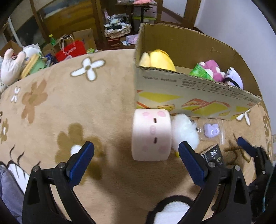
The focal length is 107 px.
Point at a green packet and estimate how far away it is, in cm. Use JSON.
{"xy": [201, 73], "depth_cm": 14.6}
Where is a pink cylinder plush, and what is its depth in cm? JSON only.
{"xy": [152, 136], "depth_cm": 12.7}
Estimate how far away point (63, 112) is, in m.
0.192
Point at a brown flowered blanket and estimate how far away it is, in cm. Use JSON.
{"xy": [72, 107], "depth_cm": 19.7}
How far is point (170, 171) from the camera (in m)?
0.151
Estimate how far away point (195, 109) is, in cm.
15.8
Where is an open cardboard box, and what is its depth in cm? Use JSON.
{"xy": [188, 102], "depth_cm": 14.0}
